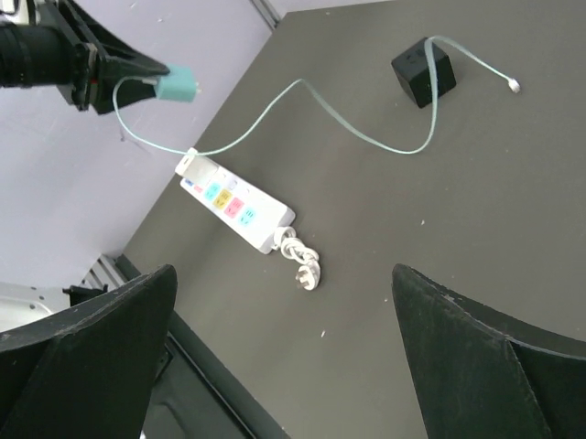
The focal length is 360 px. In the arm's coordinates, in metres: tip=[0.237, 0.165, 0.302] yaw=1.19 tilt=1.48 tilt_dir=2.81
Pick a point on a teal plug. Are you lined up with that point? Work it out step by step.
Teal plug: pixel (178, 86)
Where the gripper would land if it went straight down: (438, 382)
Gap right in the picture: about -0.180 m
Gap up in the picture: about 0.310 m
Picture right, in the arm's axes = (cos(yaw), sin(yaw)) = (cos(1.19), sin(1.19)) = (0.372, 0.928)
Picture up, in the arm's axes = (-sin(yaw), cos(yaw)) = (-0.928, 0.372)
Move = gap right * picture right + gap up * picture up = -0.180 * (0.372, 0.928) + 0.310 * (-0.928, 0.372) = (-0.355, -0.052) m
Target = tip + move = (0.237, 0.165) + (-0.355, -0.052) = (-0.118, 0.113) m
Distance to move = sqrt((-0.355)^2 + (-0.052)^2) = 0.359 m
Lined up (within 0.02 m)? 0.359 >= 0.02, so no
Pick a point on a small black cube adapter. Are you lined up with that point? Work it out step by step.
Small black cube adapter: pixel (409, 66)
Where the gripper would land if it went straight down: (438, 382)
Gap right in the picture: about 0.066 m (measured parallel to the ground, though from here the point appears left of the landing spot)
Gap up in the picture: about 0.387 m
Picture right, in the arm's axes = (cos(yaw), sin(yaw)) = (cos(1.19), sin(1.19)) = (0.372, 0.928)
Picture up, in the arm's axes = (-sin(yaw), cos(yaw)) = (-0.928, 0.372)
Move = gap right * picture right + gap up * picture up = 0.066 * (0.372, 0.928) + 0.387 * (-0.928, 0.372) = (-0.335, 0.205) m
Target = tip + move = (0.237, 0.165) + (-0.335, 0.205) = (-0.098, 0.370) m
Distance to move = sqrt((-0.335)^2 + 0.205^2) = 0.393 m
Lined up (within 0.02 m)? 0.393 >= 0.02, so no
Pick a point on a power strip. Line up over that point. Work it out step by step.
Power strip: pixel (251, 212)
Where the gripper would land if it went straight down: (438, 382)
Gap right in the picture: about -0.225 m
Gap up in the picture: about 0.271 m
Picture right, in the arm's axes = (cos(yaw), sin(yaw)) = (cos(1.19), sin(1.19)) = (0.372, 0.928)
Picture up, in the arm's axes = (-sin(yaw), cos(yaw)) = (-0.928, 0.372)
Move = gap right * picture right + gap up * picture up = -0.225 * (0.372, 0.928) + 0.271 * (-0.928, 0.372) = (-0.335, -0.108) m
Target = tip + move = (0.237, 0.165) + (-0.335, -0.108) = (-0.098, 0.057) m
Distance to move = sqrt((-0.335)^2 + (-0.108)^2) = 0.352 m
Already lined up (within 0.02 m)? 0.352 >= 0.02, so no
